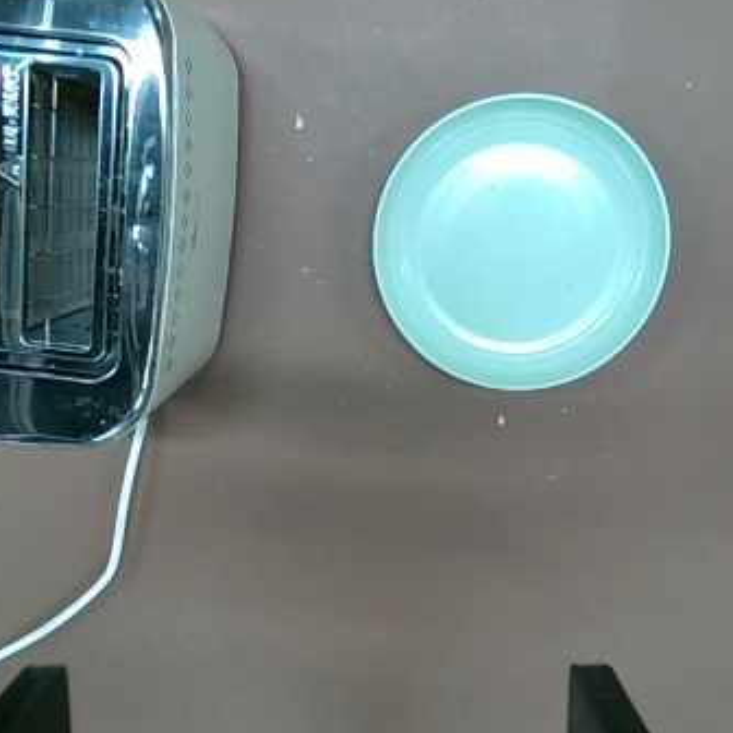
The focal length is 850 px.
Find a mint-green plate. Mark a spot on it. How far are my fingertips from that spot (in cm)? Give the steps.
Where the fingertips would meet: pixel (323, 682), depth ≈ 16.4 cm
Mint-green plate: pixel (522, 227), depth ≈ 58.1 cm
Ahead = object depth − fingertip depth = 58.1 − 16.4 = 41.7 cm
Right of the fingertips ≈ 11.1 cm
Down from the fingertips ≈ -15.5 cm
Total distance = √(ahead² + right² + down²) = √(41.7² + 11.1² + (-15.5)²) = 45.9 cm
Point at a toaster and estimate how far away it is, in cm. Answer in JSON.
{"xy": [110, 81], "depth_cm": 40.1}
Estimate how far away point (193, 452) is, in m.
0.631
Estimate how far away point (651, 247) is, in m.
0.569
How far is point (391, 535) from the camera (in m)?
0.639
